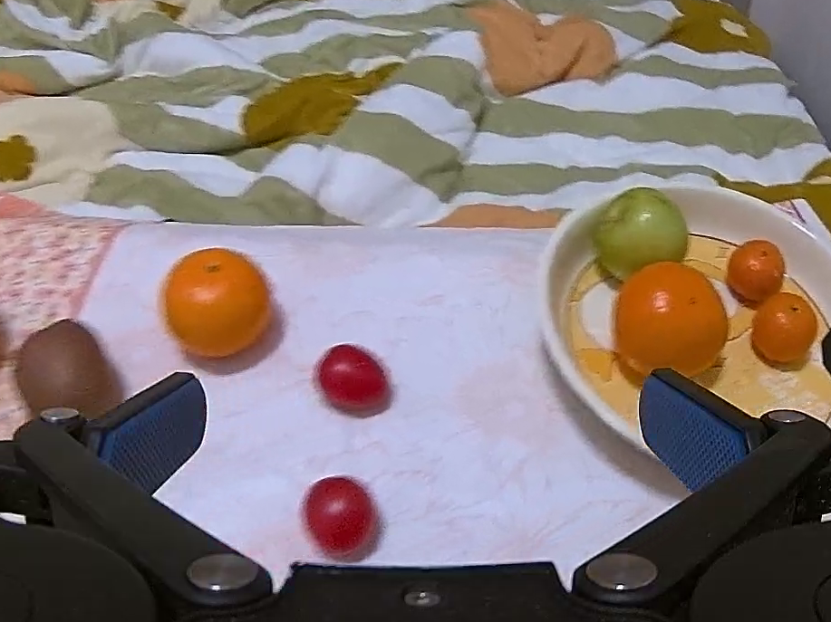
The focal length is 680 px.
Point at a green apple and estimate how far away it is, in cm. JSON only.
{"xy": [639, 228], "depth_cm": 34.6}
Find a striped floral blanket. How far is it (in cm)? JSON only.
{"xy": [256, 73], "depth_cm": 86.5}
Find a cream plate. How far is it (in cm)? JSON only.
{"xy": [714, 212], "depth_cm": 39.4}
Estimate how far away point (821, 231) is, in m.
0.42
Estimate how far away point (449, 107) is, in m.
0.80
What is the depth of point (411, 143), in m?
0.72
